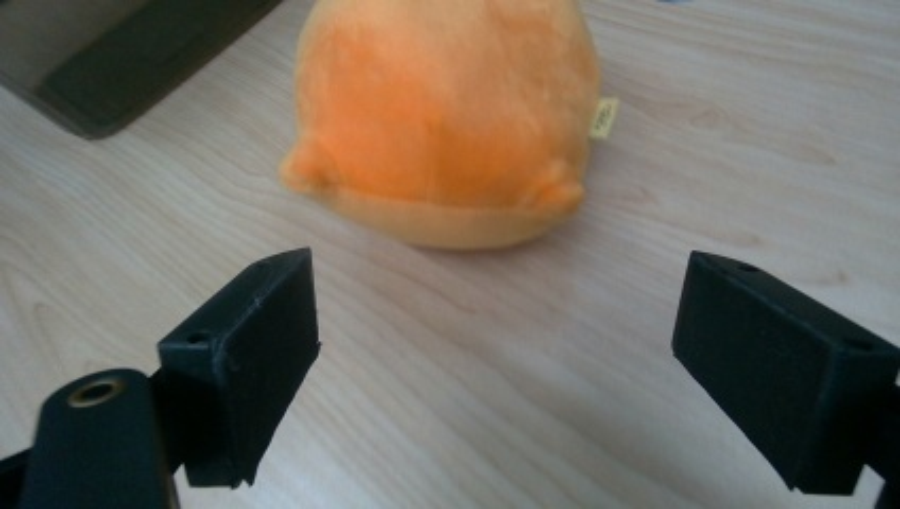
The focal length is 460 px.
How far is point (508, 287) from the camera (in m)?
0.21
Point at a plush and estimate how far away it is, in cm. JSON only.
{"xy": [448, 85], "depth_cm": 15.1}
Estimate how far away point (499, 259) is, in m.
0.22
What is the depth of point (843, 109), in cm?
22.7
